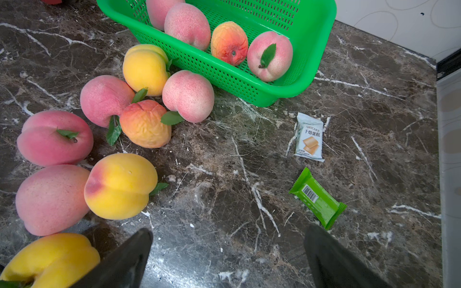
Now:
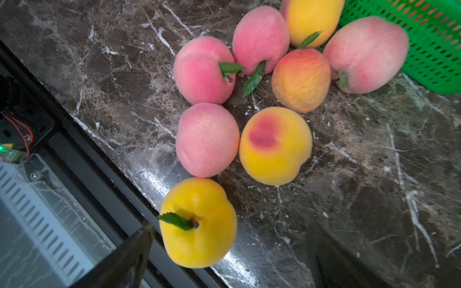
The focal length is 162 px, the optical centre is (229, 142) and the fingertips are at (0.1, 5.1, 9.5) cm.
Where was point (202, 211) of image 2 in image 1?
[40, 267]
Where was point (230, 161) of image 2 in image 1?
[82, 210]
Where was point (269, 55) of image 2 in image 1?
[110, 112]
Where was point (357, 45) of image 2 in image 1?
[171, 93]
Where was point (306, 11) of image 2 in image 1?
[133, 74]
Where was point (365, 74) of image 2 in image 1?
[183, 111]
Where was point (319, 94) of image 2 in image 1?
[157, 133]
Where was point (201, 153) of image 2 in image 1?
[33, 215]
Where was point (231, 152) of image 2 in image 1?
[74, 203]
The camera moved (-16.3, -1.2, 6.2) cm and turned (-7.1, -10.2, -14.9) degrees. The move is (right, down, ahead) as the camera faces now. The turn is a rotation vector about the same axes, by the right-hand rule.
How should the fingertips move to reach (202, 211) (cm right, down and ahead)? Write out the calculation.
Same point in image 1: (40, 267)
Lens distortion: small
Without the rotation = (40, 267) rotated by (7.1, 10.2, 14.9) degrees = (88, 184)
Shift in x = 88 - 202 = -114 px
Pixels from centre = 88 - 229 = -141 px
Depth = (focal length * move right - pixels from centre * move ahead) / shift = (162 * (-16.3) - (-141) * 6.2) / (-114) = (-2640.6 - (-874.2)) / (-114) = -1766.4 / (-114) = 15.5 cm
Right of the camera: about -2.6 cm
Down from the camera: about 6.1 cm
From the fingertips = (right, down, depth) - fingertips = (-2.6, 6.1, 15.5) - (0.1, 5.1, 9.5) = (-2.7, 1.0, 6.0) cm
Is that point where the fingertips would close? no
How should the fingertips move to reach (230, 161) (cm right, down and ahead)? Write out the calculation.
Same point in image 1: (82, 210)
Lens distortion: small
Without the rotation = (82, 210) rotated by (7.1, 10.2, 14.9) degrees = (123, 151)
Shift in x = 123 - 230 = -107 px
Pixels from centre = 123 - 229 = -106 px
Depth = (focal length * move right - pixels from centre * move ahead) / shift = (162 * (-16.3) - (-106) * 6.2) / (-107) = (-2640.6 - (-657.2)) / (-107) = -1983.4 / (-107) = 18.5 cm
Right of the camera: about 0.1 cm
Down from the camera: about 2.0 cm
From the fingertips = (right, down, depth) - fingertips = (0.1, 2.0, 18.5) - (0.1, 5.1, 9.5) = (0.0, -3.1, 9.0) cm
Is that point where the fingertips would close? no
